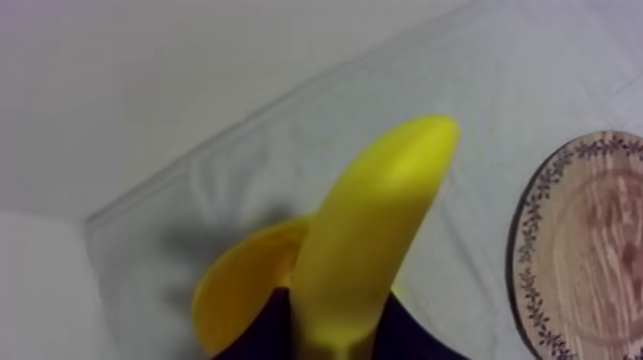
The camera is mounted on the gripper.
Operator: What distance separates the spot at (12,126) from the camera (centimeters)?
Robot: 28.9 centimeters from the camera.
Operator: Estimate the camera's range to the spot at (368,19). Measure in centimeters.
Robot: The camera is 41.0 centimeters from the spot at (368,19).
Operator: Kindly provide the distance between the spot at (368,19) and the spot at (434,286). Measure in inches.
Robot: It comes to 12.8 inches.
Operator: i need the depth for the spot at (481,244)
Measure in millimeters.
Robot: The camera is 398 millimeters from the spot at (481,244).
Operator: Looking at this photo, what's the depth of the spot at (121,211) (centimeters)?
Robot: It's about 50.7 centimeters away.
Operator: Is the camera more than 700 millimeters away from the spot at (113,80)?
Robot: no
